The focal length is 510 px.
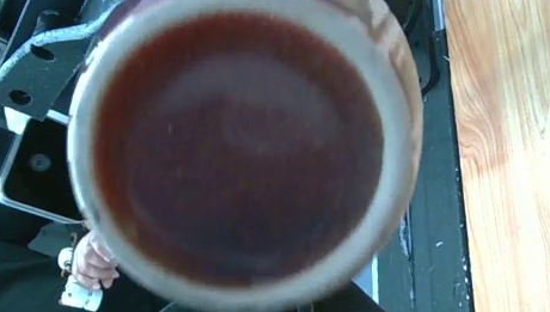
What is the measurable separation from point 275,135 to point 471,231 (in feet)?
1.099

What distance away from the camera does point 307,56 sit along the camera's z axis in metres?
0.072

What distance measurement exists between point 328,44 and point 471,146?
1.157 ft

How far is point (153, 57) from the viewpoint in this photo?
73 millimetres

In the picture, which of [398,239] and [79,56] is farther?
[398,239]

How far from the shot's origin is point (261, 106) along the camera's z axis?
3.01 inches

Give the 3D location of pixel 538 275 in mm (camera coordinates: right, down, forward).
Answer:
(162, 74, 310)

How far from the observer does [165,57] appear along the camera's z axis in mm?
73

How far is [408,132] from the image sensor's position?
73 millimetres

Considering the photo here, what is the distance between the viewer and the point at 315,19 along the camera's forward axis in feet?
0.228

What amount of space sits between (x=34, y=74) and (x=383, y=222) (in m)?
0.156

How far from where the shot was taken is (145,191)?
0.078 meters

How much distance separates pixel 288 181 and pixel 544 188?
293 millimetres

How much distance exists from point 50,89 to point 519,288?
29.4 centimetres

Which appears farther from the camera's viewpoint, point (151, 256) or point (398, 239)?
point (398, 239)

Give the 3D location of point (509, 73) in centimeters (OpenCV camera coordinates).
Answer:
(16.9, -5.9, 36.8)

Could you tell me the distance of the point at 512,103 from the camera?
36.1 centimetres

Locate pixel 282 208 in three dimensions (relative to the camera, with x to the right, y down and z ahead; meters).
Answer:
(0.001, 0.008, 0.079)

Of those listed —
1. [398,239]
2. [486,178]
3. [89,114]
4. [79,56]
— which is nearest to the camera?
[89,114]

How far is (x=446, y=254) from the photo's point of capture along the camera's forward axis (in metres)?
0.393

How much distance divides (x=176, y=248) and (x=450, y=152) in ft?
1.217

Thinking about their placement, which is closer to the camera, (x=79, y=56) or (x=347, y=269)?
(x=347, y=269)

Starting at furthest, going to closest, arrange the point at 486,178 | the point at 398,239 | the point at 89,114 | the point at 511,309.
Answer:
the point at 398,239
the point at 486,178
the point at 511,309
the point at 89,114
